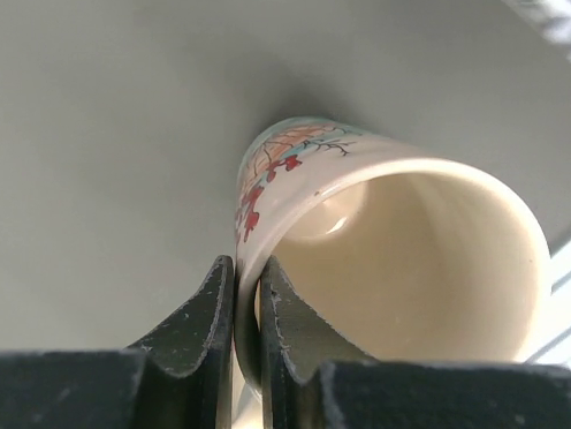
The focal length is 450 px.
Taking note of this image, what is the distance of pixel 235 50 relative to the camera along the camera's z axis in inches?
9.80

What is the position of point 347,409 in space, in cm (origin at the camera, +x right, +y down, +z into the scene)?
(0.4, 1.4, 3.2)

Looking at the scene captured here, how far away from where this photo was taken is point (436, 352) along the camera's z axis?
0.161 metres

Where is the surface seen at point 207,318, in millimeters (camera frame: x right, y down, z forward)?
(-16, 21, 91)

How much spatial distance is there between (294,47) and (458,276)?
0.495 feet

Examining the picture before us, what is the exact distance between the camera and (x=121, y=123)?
0.270m

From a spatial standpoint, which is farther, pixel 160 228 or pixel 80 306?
pixel 80 306

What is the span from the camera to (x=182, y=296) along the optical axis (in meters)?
0.309

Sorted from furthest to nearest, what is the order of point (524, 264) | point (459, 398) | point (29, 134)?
point (29, 134), point (524, 264), point (459, 398)

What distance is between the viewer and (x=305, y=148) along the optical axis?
0.155m

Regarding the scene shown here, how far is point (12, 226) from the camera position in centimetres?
30.3

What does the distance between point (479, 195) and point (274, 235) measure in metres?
0.062

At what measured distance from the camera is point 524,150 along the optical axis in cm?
25.5

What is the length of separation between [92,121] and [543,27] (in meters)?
0.257

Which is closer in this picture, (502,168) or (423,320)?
(423,320)

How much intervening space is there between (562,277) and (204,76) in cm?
24.3

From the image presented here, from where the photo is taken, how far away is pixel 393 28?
239 millimetres

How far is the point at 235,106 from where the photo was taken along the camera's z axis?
0.260 m

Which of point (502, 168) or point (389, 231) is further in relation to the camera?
point (502, 168)

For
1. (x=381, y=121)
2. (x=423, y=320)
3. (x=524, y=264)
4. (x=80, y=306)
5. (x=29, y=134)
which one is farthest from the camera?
(x=80, y=306)

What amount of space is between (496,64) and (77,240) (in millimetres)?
279

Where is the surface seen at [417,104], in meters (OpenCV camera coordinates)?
(0.073, -0.061, 0.251)

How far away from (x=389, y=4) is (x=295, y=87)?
0.065m
